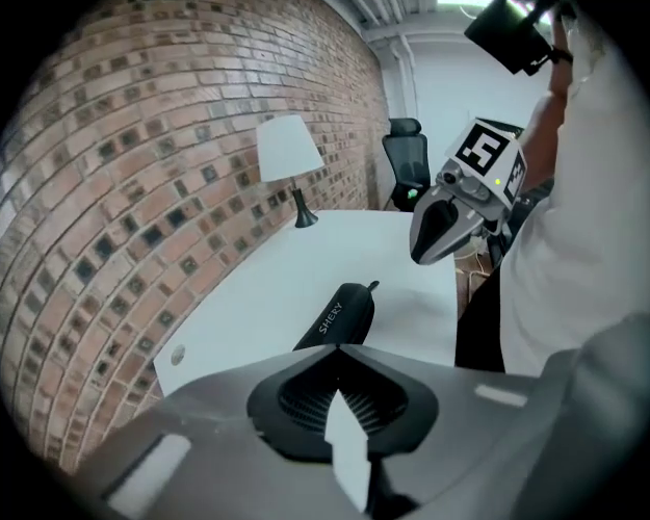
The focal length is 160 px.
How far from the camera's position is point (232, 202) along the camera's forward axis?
0.44 m

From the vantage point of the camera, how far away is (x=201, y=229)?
14.79 inches

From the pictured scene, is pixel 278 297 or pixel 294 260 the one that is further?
pixel 294 260

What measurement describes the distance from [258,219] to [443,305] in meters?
0.58

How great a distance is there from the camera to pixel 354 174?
43.47 inches

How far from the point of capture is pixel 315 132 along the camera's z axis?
68.1 cm

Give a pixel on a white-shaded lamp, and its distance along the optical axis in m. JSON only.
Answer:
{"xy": [286, 148], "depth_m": 0.385}

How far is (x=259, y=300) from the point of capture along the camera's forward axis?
350 millimetres

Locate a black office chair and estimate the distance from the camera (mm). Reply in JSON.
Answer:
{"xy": [405, 155], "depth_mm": 1114}

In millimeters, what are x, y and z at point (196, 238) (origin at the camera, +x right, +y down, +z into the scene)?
(-356, -61, 367)

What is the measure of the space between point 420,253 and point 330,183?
31.90 inches

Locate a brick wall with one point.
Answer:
(151, 182)

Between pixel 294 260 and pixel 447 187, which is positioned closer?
pixel 447 187

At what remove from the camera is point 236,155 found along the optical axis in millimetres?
412

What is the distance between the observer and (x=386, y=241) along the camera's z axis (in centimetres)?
40.4

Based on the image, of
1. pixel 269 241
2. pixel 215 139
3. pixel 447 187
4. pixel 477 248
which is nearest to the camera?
pixel 447 187

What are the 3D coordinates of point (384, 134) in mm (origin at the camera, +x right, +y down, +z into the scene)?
(749, -1635, 1654)

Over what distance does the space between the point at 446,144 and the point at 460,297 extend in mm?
2109

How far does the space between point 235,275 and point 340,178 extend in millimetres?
847

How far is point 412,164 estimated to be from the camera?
1.16 meters
